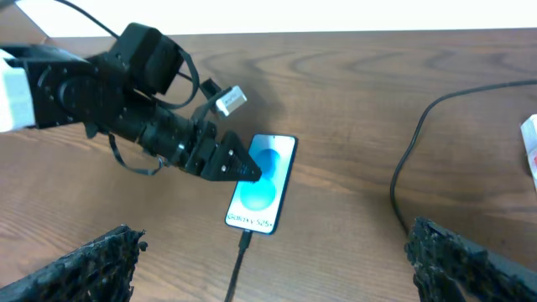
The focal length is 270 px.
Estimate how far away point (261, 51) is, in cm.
58.3
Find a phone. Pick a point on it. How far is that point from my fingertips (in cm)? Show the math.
Where the fingertips would meet: at (265, 249), depth ≈ 9.5 cm
Phone: at (254, 210), depth ≈ 39.1 cm
Forward = object depth - fingertip depth = 39.1 - 9.5 = 29.6 cm
Right of the fingertips ≈ -1.6 cm
Down from the fingertips ≈ 5.2 cm
Total distance = √(forward² + right² + down²) = √(29.6² + (-1.6)² + 5.2²) = 30.1 cm
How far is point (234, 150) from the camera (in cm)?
33.9
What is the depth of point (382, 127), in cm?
42.3
